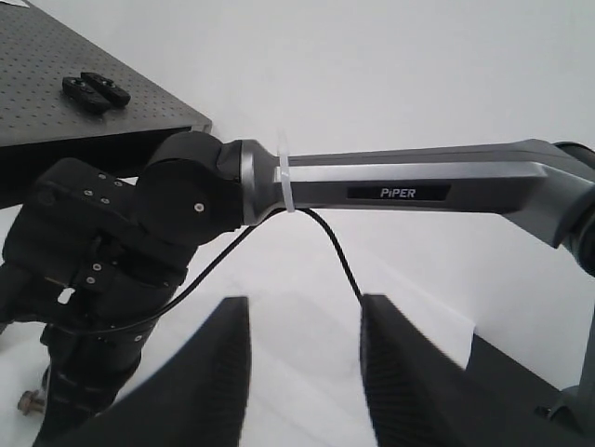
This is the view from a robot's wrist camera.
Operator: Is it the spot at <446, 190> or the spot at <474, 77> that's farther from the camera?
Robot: The spot at <474, 77>
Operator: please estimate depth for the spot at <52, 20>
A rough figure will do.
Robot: 1.11 m
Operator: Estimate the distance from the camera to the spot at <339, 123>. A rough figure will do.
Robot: 0.85 m
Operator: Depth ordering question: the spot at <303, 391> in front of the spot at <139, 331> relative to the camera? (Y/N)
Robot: N
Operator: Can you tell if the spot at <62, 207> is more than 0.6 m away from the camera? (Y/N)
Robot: N
